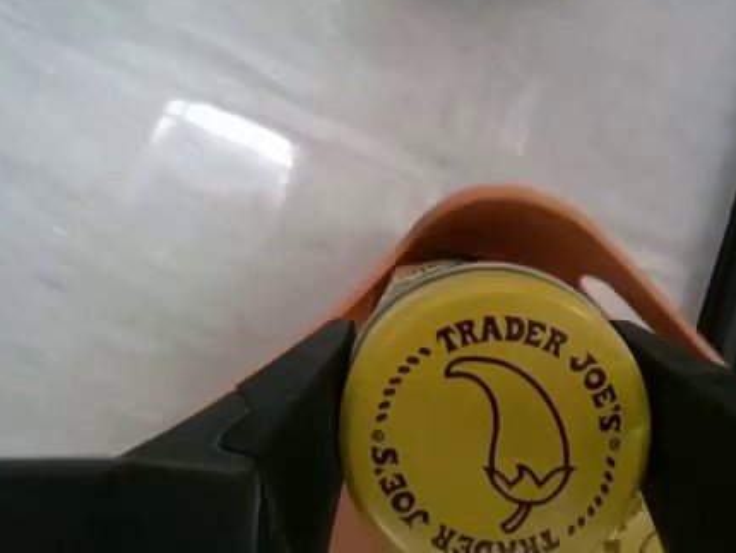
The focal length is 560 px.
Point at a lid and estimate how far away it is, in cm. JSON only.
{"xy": [497, 425], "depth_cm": 7.9}
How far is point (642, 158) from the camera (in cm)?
23.7
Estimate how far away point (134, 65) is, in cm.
19.0
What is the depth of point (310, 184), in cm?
20.3
